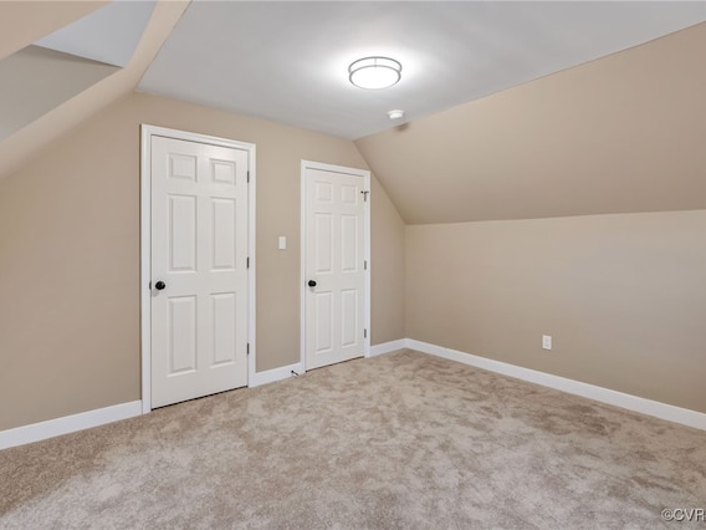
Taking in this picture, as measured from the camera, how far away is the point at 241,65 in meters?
2.32

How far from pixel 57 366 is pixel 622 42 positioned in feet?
12.9

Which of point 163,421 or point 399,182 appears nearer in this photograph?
point 163,421

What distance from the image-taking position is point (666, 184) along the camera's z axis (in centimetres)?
265

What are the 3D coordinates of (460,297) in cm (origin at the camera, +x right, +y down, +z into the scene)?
(117, 36, 412)

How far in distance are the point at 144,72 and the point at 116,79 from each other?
345mm

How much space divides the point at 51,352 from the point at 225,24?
2.29m

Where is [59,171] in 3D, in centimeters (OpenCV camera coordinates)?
(-194, -62, 240)

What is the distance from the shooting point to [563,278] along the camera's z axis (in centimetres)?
334

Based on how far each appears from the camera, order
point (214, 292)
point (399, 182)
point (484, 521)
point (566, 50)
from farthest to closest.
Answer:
point (399, 182) > point (214, 292) > point (566, 50) > point (484, 521)

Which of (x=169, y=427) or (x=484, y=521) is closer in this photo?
(x=484, y=521)

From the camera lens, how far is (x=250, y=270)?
3300 mm

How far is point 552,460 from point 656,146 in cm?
212

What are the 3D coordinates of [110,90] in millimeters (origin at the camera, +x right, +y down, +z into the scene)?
(-1475, -1060, 2219)

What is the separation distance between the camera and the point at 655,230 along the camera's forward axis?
2.85 m

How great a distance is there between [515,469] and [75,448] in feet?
8.61

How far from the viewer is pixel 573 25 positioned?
192 centimetres

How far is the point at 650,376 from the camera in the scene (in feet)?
9.43

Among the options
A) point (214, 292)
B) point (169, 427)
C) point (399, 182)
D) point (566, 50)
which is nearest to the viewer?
point (566, 50)

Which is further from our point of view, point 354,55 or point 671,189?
point 671,189

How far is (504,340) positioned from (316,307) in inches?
74.7

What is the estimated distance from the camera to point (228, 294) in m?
3.17

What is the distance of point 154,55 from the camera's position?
7.12 ft
